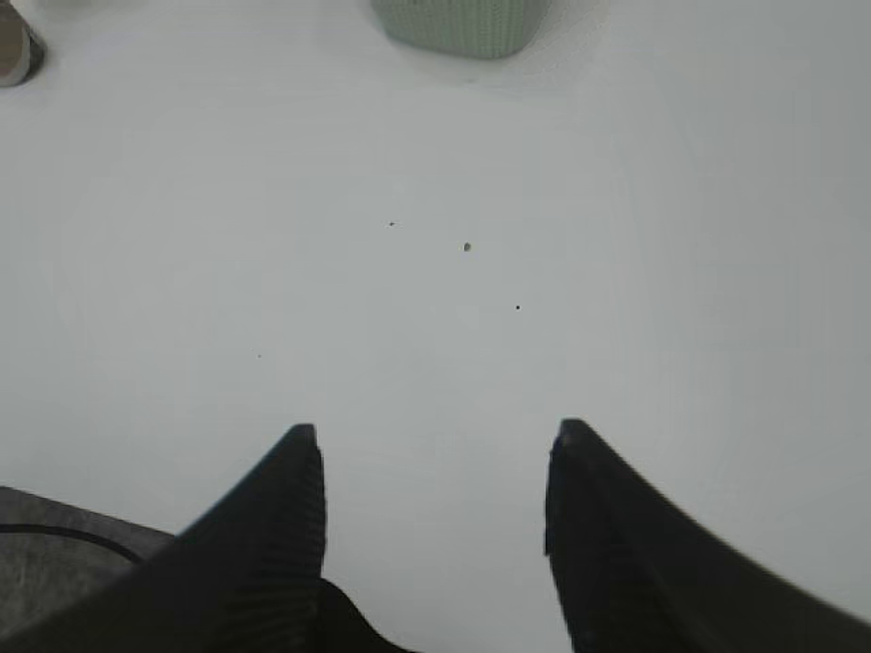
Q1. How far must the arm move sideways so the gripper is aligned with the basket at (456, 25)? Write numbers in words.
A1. Right three centimetres.

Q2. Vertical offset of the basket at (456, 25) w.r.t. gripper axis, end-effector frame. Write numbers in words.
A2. Up five centimetres.

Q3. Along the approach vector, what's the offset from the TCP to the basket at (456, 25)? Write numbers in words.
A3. Forty-four centimetres.

